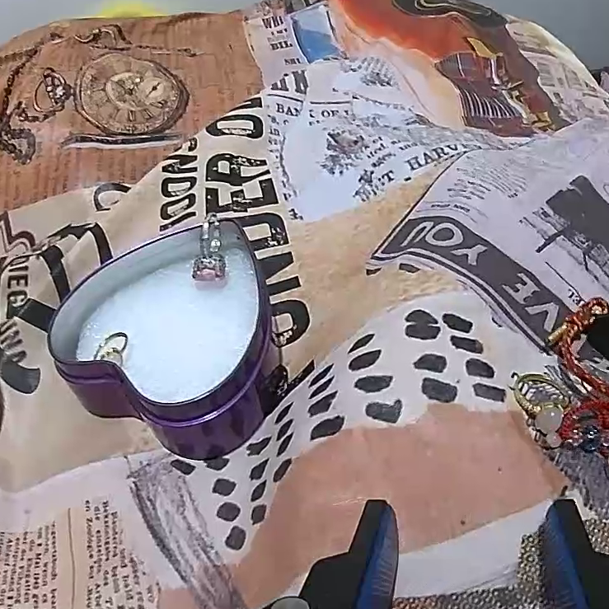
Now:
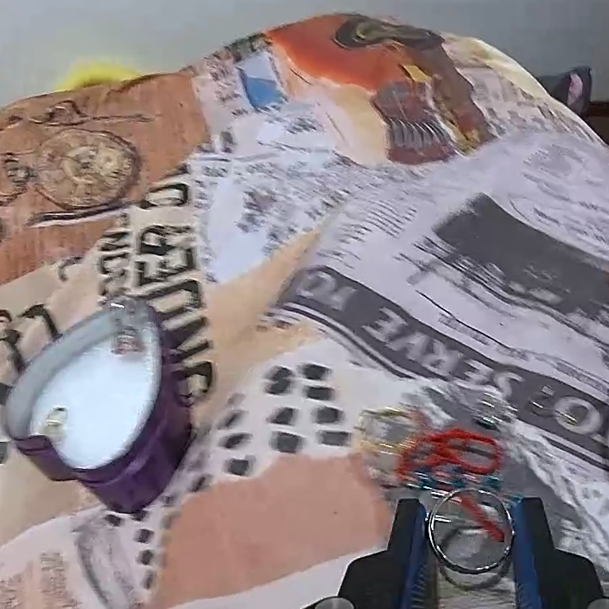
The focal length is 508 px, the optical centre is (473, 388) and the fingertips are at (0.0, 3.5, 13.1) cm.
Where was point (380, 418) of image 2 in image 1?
[527, 382]
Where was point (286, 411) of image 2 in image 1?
[433, 358]
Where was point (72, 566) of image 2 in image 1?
[128, 518]
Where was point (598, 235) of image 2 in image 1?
out of view
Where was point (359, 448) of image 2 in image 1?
[517, 406]
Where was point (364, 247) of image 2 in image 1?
[487, 206]
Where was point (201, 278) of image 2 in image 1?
[284, 213]
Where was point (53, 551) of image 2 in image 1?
[100, 499]
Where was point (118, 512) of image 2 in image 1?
[188, 457]
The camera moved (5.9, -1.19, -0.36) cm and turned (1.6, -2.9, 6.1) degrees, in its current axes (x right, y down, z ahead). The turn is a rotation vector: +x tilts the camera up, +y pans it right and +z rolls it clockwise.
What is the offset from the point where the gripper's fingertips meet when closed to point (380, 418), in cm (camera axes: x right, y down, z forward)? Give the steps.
In image 1: (527, 382)
Lens distortion: small
Without the rotation = (527, 382) rotated by (-1.6, 2.9, -6.1) degrees = (553, 389)
Parallax in x = 553 − 380 = 173 px
Pixels from centre = 553 − 473 = 80 px
Depth = (focal length × move right − pixels from centre × move ahead) / parallax = (508 × 5.9 − 80 × (-0.36)) / 173 = (2997.2 − (-28.8)) / 173 = 3026 / 173 = 17.5 cm
Right of the camera = (x − centre x) × depth / focal length = (380 − 473) × 17.5 / 508 = -3.2 cm
Down from the camera = (y − centre y) × depth / focal length = (418 − 388) × 17.5 / 508 = 1.0 cm
From the fingertips = (right, down, depth) − fingertips = (-3.2, 1.0, 17.5) − (0.0, 3.5, 13.1) = (-3.2, -2.5, 4.4) cm
Between the fingers? no
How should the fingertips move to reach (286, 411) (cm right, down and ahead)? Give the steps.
In image 1: (433, 358)
Lens distortion: small
Without the rotation = (433, 358) rotated by (-1.6, 2.9, -6.1) degrees = (457, 375)
Parallax in x = 457 − 286 = 171 px
Pixels from centre = 457 − 473 = -16 px
Depth = (focal length × move right − pixels from centre × move ahead) / parallax = (508 × 5.9 − (-16) × (-0.36)) / 171 = (2997.2 − 5.76) / 171 = 2991.44 / 171 = 17.5 cm
Right of the camera ≈ -6.8 cm
Down from the camera ≈ 0.9 cm
From the fingertips = (right, down, depth) − fingertips = (-6.8, 0.9, 17.5) − (0.0, 3.5, 13.1) = (-6.8, -2.6, 4.4) cm
Between the fingers? no
